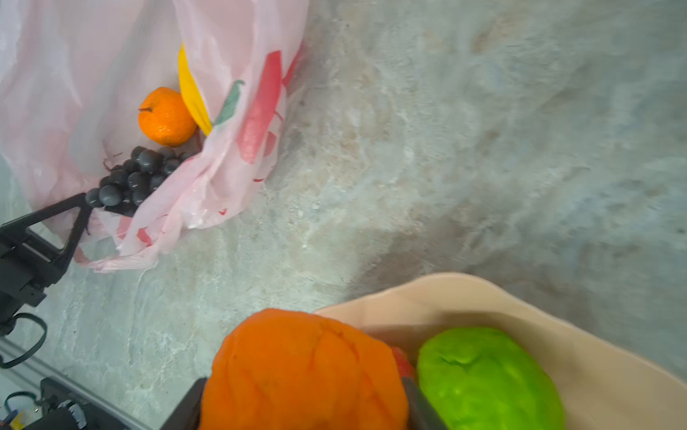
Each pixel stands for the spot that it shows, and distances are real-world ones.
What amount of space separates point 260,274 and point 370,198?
128 millimetres

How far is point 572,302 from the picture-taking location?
0.217 meters

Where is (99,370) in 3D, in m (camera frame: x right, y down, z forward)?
(-0.351, 0.210, 0.391)

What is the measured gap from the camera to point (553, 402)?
0.166m

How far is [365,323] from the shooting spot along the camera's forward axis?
222mm

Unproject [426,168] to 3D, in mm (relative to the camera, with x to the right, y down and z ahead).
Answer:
(59, -32, 237)

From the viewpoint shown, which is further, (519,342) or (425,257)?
(425,257)

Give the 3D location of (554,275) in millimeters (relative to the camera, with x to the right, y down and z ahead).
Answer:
(135, 38, 219)

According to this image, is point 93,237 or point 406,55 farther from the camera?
point 93,237

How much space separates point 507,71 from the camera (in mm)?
218

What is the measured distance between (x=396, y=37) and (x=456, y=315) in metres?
0.189

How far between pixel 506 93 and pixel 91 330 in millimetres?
548

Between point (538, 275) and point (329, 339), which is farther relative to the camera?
point (538, 275)

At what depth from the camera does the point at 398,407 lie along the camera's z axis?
77 millimetres

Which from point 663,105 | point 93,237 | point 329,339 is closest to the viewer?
point 329,339

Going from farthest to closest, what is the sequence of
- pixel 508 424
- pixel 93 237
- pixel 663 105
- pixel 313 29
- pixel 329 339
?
pixel 93 237, pixel 313 29, pixel 663 105, pixel 508 424, pixel 329 339

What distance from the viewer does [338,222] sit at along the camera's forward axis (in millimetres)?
262

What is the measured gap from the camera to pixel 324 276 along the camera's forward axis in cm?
27.0

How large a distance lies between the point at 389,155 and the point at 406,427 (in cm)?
19.2

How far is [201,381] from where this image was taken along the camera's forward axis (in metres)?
0.083

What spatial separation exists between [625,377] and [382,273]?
0.139 metres

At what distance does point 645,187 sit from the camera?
0.203 m

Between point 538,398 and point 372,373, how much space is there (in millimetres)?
130
